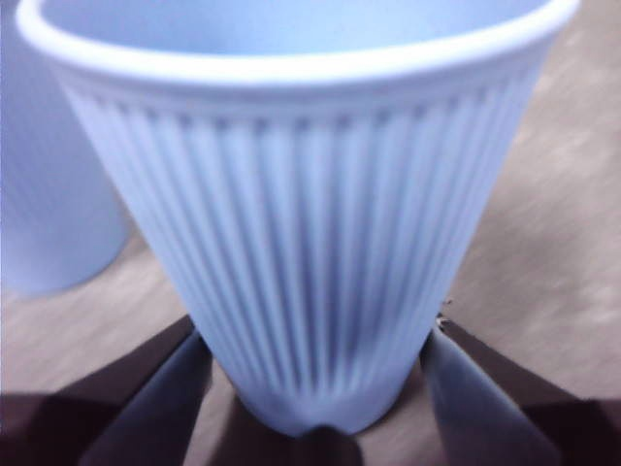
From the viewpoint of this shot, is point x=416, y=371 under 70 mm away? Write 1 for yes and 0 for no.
0

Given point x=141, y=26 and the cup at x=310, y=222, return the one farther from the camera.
Point x=141, y=26

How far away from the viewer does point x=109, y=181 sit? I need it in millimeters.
182 mm

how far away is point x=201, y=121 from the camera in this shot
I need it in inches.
1.8 in

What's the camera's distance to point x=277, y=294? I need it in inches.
2.8 in

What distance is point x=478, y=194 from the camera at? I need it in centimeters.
6.3 cm

